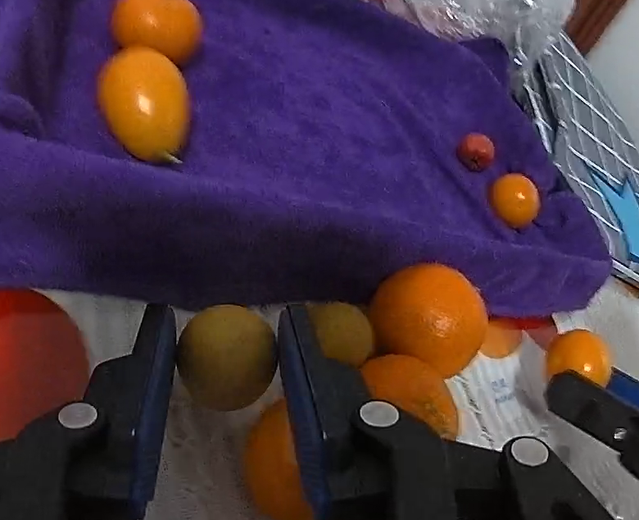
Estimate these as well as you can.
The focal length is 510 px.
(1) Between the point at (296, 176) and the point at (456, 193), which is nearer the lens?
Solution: Should be the point at (296, 176).
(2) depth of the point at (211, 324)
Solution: Roughly 11.4cm from the viewpoint.
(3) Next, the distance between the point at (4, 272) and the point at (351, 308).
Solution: My estimate is 10.4cm.
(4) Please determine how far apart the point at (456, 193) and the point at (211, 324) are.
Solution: That's roughly 20.1cm.
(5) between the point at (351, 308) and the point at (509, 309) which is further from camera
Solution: I think the point at (509, 309).
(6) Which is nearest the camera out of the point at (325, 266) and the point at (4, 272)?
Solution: The point at (4, 272) is closer to the camera.
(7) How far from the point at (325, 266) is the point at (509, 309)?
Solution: Just about 11.8cm.
